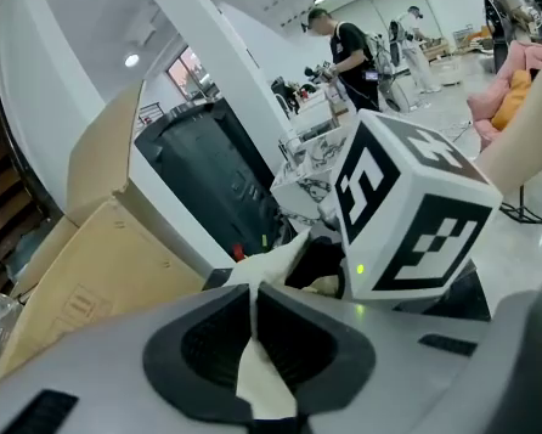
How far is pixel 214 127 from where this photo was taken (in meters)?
0.97

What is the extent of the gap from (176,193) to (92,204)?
476 millimetres

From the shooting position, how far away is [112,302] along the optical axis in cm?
22.9

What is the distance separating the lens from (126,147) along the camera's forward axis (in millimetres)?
261

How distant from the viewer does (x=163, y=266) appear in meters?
0.33

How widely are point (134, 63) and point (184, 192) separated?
22.092 ft

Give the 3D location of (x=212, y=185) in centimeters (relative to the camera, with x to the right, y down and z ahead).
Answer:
(-28.3, -15.0, 84.2)

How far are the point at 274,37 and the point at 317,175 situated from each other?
17.966ft

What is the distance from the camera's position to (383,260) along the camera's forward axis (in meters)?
0.07

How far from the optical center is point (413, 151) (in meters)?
0.07

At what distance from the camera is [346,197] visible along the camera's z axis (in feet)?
0.36

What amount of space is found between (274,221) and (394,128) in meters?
1.07

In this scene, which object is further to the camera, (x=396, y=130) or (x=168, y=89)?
(x=168, y=89)

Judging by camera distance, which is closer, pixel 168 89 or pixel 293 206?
pixel 293 206

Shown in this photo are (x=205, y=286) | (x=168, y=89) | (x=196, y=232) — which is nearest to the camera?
(x=205, y=286)

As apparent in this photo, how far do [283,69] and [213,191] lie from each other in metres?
5.15

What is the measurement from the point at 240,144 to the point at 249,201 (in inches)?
20.17

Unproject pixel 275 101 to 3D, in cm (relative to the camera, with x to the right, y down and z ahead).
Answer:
(4.2, -78.2, 110.4)

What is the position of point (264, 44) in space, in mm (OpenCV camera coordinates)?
(-75, -4709, 3773)

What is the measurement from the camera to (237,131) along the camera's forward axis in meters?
1.23

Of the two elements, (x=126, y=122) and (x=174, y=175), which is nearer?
(x=126, y=122)

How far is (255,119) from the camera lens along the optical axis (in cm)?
109.0

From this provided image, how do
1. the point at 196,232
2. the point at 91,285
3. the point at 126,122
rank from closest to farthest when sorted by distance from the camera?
the point at 91,285
the point at 126,122
the point at 196,232
